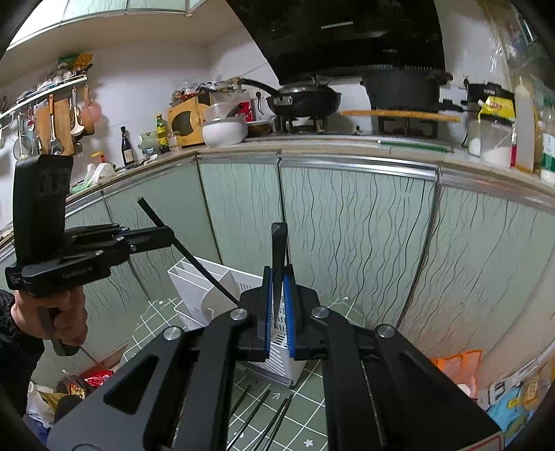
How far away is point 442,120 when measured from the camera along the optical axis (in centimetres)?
41.8

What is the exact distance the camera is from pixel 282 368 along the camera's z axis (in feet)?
0.851

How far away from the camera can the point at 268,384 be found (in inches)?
11.79

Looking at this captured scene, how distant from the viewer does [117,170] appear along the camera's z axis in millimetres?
881

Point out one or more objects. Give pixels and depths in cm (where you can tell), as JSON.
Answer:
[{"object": "floor mat", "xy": [312, 409]}, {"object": "curved countertop", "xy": [347, 147], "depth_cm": 48.8}]

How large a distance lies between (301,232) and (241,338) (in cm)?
63.1

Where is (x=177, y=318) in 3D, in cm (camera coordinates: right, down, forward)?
(-24.3, 24.0, 44.9)

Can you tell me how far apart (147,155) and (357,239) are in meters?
1.249

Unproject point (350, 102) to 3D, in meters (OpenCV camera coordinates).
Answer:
(0.382, -0.601, 0.913)

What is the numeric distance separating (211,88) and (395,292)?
1.230 metres

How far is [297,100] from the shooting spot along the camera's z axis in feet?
2.287

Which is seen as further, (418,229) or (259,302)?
(418,229)

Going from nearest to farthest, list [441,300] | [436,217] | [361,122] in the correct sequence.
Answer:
[436,217], [441,300], [361,122]

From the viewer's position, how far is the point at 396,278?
1.730 feet

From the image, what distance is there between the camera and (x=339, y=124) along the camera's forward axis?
99.9 centimetres

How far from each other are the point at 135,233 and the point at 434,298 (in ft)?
2.222

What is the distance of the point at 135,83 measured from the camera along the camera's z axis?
943 mm

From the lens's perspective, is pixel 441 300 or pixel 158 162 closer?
pixel 441 300
